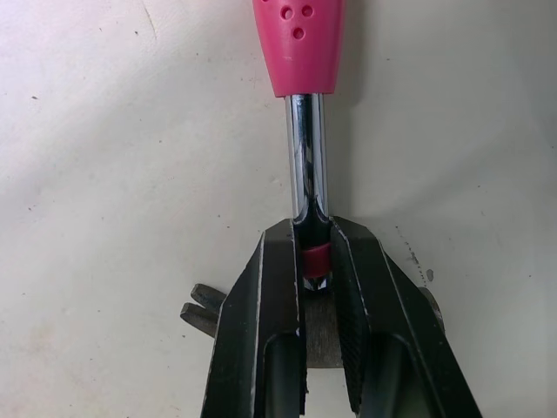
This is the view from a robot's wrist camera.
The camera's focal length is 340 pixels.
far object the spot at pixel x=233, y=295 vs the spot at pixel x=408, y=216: the spot at pixel x=408, y=216
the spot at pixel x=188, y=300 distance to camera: 10.7 centimetres
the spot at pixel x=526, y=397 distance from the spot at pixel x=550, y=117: 9.5 centimetres
